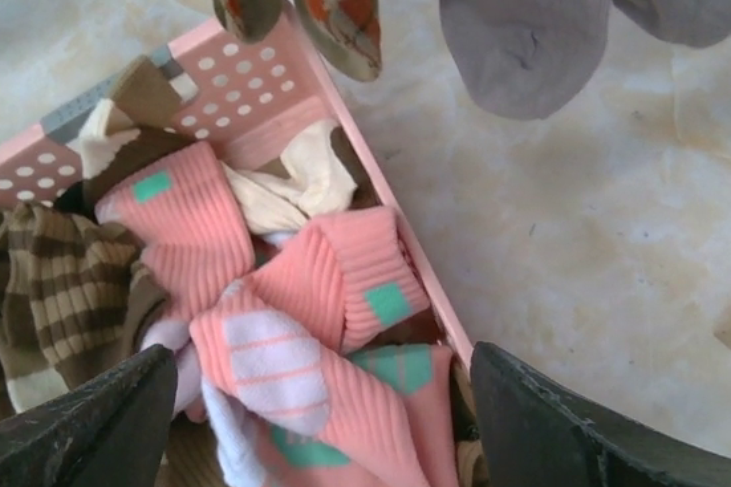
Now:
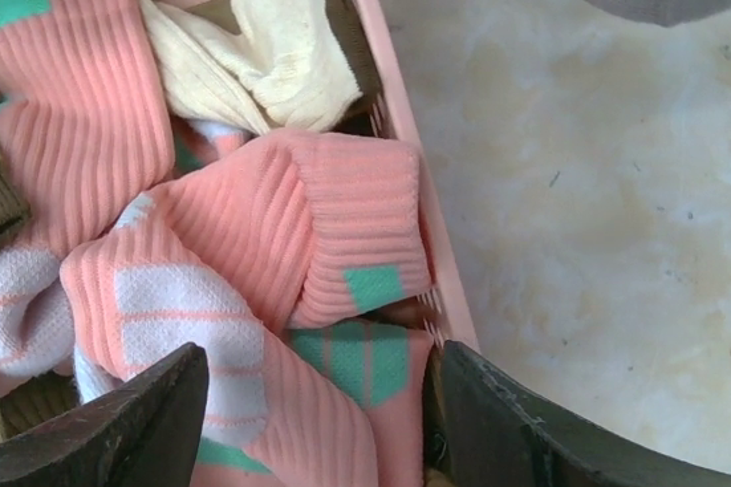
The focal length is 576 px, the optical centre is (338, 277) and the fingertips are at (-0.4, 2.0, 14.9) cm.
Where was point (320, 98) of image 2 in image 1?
[336, 196]
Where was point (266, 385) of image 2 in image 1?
[325, 378]
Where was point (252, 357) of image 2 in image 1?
[313, 360]
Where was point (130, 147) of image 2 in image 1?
[226, 255]
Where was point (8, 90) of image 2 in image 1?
[148, 240]
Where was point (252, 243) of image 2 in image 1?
[308, 295]
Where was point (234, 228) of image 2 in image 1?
[296, 289]
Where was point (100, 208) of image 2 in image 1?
[210, 292]
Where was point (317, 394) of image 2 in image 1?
[361, 380]
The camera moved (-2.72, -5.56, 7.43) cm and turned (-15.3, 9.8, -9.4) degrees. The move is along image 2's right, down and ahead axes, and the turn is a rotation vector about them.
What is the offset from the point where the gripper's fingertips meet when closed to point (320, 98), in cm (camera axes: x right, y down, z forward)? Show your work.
Match in image 1: (336, 196)
Lens distortion: small
Corrected for the turn = (336, 196) rotated by (15.3, -9.8, 9.4) degrees = (260, 19)
Shift in y = 19 - 98 = -79 px
Pixels from centre = 19 - 277 = -258 px
Depth = (focal length * move down - pixels from centre * move ahead) / shift = (576 * (-5.56) - (-258) * 7.43) / (-79) = (-3202.56 - (-1916.94)) / (-79) = -1285.62 / (-79) = 16.3 cm
Right of the camera = (x - centre x) * depth / focal length = (320 - 338) * 16.3 / 576 = -0.5 cm
Down from the camera = (y - centre y) * depth / focal length = (98 - 277) * 16.3 / 576 = -5.1 cm
Offset = (right, down, depth) - fingertips = (-0.5, -5.1, 16.3) - (-0.4, 2.0, 14.9) = (-0.1, -7.1, 1.4) cm
Would the fingertips close on that exact spot? no
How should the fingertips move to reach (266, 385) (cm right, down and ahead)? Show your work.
Match in image 1: (325, 378)
Lens distortion: small
Corrected for the turn = (325, 378) rotated by (15.3, -9.8, 9.4) degrees = (222, 212)
Shift in y = 212 - 385 = -173 px
Pixels from centre = 212 - 277 = -65 px
Depth = (focal length * move down - pixels from centre * move ahead) / shift = (576 * (-5.56) - (-65) * 7.43) / (-173) = (-3202.56 - (-482.95)) / (-173) = -2719.61 / (-173) = 15.7 cm
Right of the camera = (x - centre x) * depth / focal length = (266 - 338) * 15.7 / 576 = -2.0 cm
Down from the camera = (y - centre y) * depth / focal length = (385 - 277) * 15.7 / 576 = 2.9 cm
Offset = (right, down, depth) - fingertips = (-2.0, 2.9, 15.7) - (-0.4, 2.0, 14.9) = (-1.6, 0.9, 0.8) cm
Would the fingertips close on that exact spot? maybe
